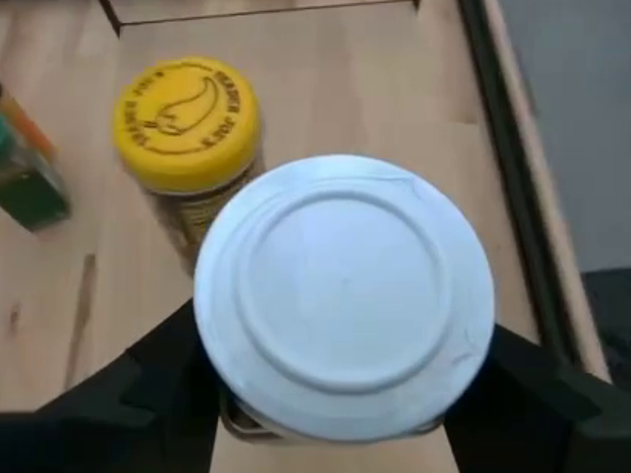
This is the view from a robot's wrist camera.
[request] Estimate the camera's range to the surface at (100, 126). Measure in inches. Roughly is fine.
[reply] The camera is 18 in from the surface at (100, 126).
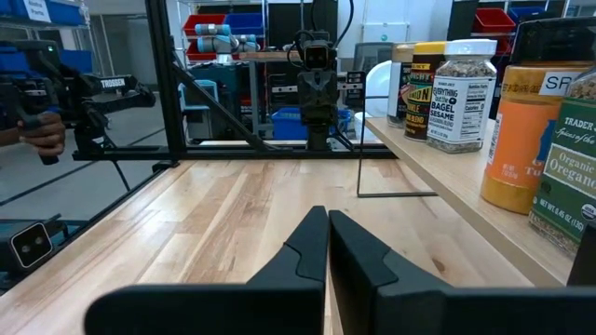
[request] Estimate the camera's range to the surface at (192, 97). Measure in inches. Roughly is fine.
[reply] The camera is 102 in from the surface at (192, 97).
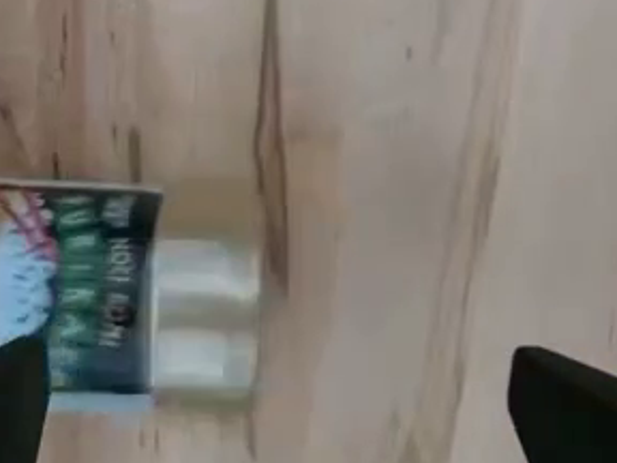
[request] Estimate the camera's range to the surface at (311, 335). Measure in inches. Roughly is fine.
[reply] The camera is 8 in from the surface at (311, 335).
